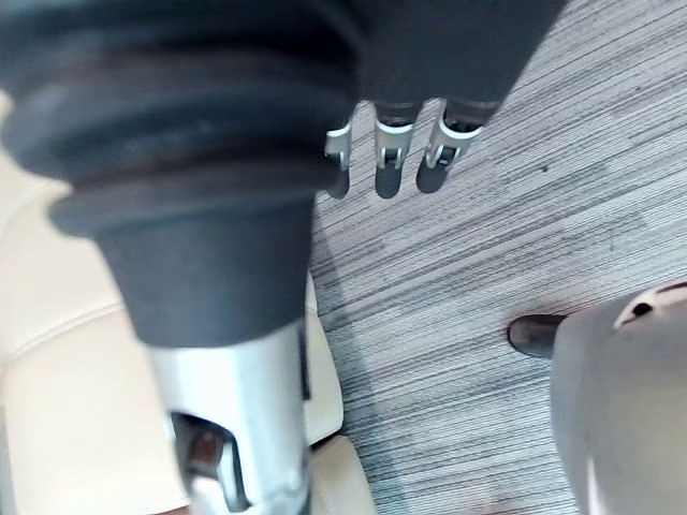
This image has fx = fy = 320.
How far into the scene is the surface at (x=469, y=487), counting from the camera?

Its depth is about 50.1 centimeters.

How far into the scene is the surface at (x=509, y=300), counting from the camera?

Its depth is about 52.2 centimeters.

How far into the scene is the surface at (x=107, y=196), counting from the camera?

Its depth is about 4.0 centimeters.

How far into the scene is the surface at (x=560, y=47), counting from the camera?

Its depth is about 56.1 centimeters.

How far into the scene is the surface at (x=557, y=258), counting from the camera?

Its depth is about 50.5 centimeters.

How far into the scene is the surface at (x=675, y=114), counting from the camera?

Its depth is about 47.4 centimeters.

